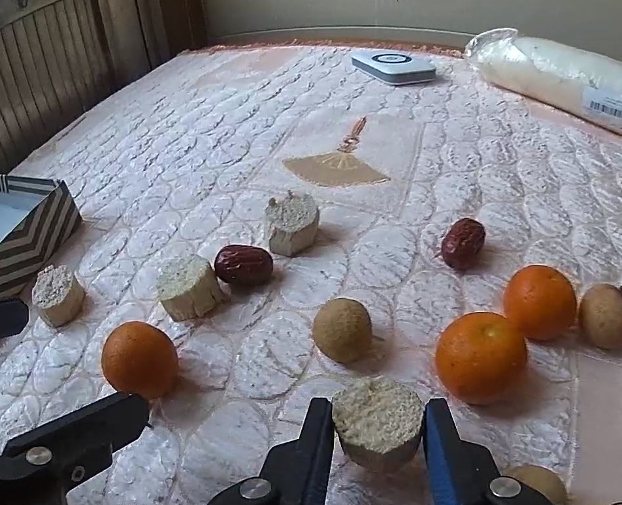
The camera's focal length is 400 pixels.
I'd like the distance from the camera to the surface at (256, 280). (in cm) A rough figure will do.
19

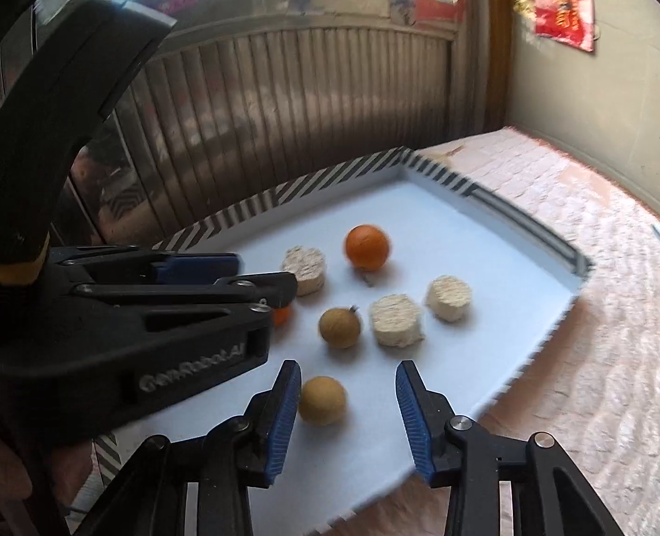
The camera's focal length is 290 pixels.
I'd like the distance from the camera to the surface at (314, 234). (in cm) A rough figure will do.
24

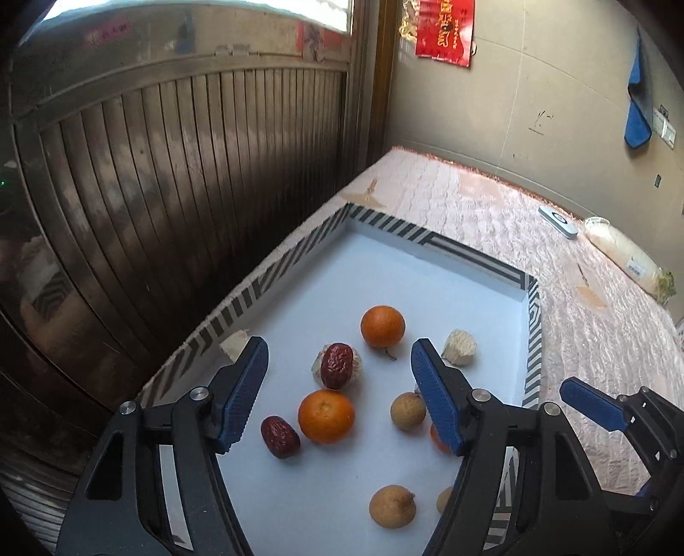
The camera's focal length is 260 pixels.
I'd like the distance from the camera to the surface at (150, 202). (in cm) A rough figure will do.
21

